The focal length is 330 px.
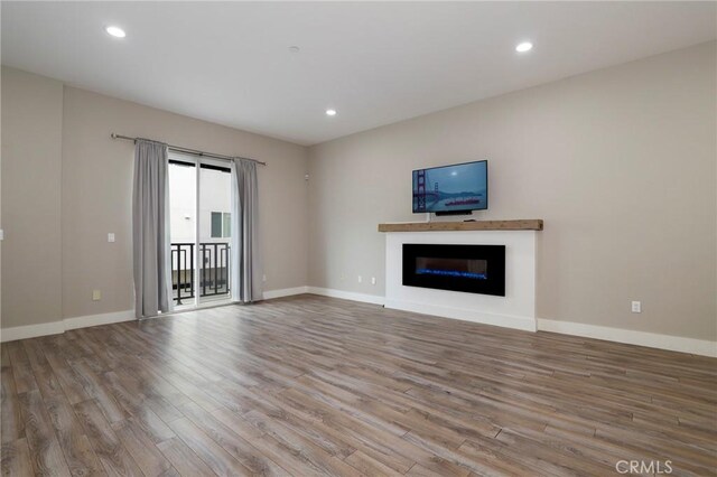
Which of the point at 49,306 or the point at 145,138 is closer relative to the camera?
the point at 49,306

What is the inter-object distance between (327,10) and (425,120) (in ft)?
9.01

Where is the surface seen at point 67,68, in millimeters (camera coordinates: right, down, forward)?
(-3241, -1892, 3705)

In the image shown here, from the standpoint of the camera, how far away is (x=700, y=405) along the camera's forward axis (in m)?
2.22

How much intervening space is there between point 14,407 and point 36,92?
3545mm

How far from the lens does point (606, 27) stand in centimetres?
297

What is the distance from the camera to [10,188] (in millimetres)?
3656

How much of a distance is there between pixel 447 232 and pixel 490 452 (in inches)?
129

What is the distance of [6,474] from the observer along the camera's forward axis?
1.55 metres

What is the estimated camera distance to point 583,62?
141 inches

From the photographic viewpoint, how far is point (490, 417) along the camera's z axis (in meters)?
2.07

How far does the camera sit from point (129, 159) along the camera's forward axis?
4617 millimetres

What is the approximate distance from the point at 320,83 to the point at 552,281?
3693 mm

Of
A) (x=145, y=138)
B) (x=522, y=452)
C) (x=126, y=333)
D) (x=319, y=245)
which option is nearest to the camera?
(x=522, y=452)

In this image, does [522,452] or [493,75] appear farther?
[493,75]

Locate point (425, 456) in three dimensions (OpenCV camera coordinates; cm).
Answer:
(34, 111, 170)

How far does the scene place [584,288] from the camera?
3803 mm

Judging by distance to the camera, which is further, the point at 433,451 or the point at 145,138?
the point at 145,138

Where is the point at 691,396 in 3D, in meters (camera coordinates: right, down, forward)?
(2.35, 1.12, 2.34)

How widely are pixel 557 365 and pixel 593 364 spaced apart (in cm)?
33

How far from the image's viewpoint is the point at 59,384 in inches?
100

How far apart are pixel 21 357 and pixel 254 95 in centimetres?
372

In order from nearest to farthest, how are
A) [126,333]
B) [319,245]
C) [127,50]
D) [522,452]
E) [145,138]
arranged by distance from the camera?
[522,452] < [127,50] < [126,333] < [145,138] < [319,245]
